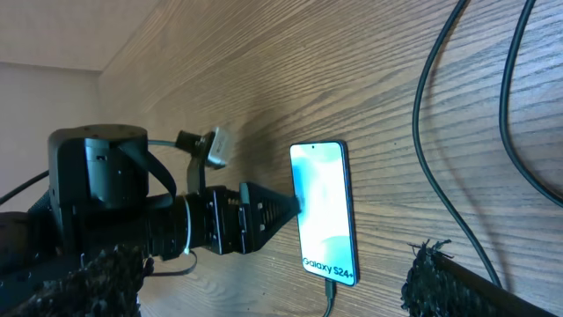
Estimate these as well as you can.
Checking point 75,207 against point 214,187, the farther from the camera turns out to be point 214,187.
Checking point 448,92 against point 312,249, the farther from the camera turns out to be point 312,249.
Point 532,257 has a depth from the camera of 20.2 cm.
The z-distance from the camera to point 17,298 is 19.4 cm.
